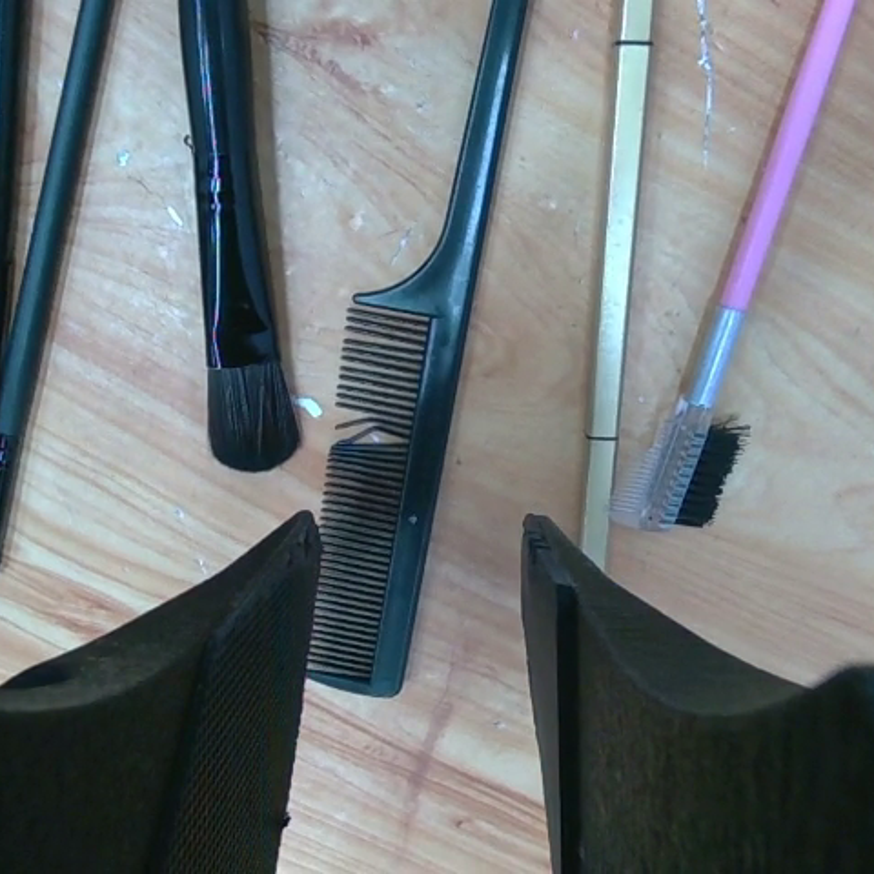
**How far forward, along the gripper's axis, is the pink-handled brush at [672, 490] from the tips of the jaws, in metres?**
0.015

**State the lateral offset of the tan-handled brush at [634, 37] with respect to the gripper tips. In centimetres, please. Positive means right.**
3.8

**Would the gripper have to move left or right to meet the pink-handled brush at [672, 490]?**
right

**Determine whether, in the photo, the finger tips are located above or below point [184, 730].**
above

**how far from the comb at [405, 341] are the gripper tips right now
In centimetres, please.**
4.0

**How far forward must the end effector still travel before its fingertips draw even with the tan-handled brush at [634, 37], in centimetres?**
6.1

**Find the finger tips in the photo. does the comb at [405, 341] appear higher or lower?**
higher

